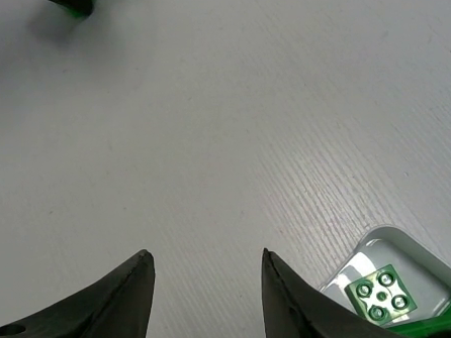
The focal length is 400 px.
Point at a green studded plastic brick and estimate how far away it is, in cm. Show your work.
Location: (379, 297)
Edge pixels: (369, 275), (392, 320)
Size in the image = sqrt((392 - 369)^2 + (320 - 275)^2) = 51 px
Real size: about 3.2 cm
Distance from the camera = focal length * real size / size in the image = 400 * 3.2 / 51 = 25.1 cm
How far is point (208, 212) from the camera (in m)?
0.317
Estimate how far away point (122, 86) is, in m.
0.367
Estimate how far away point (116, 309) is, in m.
0.098
